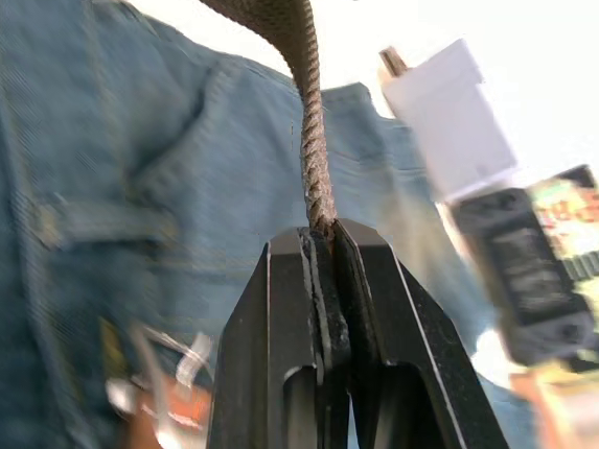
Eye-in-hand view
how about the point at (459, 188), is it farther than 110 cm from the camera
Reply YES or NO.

NO.

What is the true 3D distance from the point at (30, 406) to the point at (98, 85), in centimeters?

13.3 cm.

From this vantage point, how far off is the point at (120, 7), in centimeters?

19.9 cm.

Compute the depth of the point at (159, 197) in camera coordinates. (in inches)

7.5 in.

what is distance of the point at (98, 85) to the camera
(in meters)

0.181 m.

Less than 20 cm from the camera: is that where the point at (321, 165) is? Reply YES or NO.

YES.

